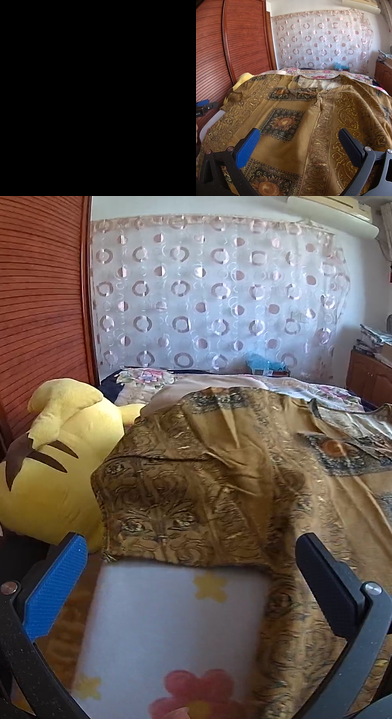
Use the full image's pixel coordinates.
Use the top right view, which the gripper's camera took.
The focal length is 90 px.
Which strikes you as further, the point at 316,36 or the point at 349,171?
the point at 316,36

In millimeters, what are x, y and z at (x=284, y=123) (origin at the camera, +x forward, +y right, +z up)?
(215, -22, -59)

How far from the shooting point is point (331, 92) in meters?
0.286

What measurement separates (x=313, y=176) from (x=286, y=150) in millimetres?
71

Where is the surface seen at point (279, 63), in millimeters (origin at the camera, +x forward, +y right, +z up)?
(2275, -374, 881)

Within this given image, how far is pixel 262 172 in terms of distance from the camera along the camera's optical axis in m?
0.111

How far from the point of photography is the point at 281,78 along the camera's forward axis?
41.5cm

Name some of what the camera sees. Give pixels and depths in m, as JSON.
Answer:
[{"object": "shirt", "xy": [300, 120], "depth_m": 0.212}]

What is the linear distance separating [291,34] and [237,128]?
85.79 inches

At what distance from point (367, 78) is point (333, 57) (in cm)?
96.0

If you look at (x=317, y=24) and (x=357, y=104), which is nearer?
(x=357, y=104)

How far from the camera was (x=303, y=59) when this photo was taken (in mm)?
1998

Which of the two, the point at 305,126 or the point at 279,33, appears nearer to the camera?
the point at 305,126

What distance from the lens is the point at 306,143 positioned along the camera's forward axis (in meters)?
0.150

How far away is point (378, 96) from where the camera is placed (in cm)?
23.5

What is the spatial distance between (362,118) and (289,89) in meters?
0.261

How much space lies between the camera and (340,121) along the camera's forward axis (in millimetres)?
189

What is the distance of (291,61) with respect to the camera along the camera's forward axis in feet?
7.033
